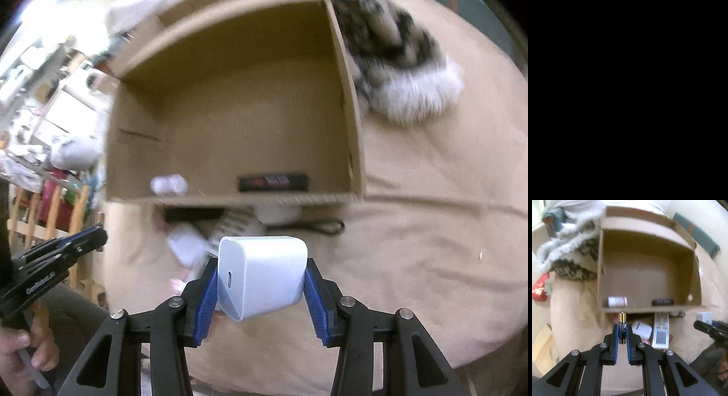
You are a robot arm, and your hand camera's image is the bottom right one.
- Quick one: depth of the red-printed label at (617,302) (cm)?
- ~23.5 cm
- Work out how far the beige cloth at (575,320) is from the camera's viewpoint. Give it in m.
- ~0.205 m
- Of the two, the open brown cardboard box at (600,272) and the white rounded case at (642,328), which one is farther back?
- The white rounded case
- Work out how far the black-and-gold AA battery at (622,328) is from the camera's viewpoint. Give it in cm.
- ~11.2 cm
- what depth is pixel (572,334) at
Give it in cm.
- ~18.9 cm
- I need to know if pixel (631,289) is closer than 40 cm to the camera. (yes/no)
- Yes
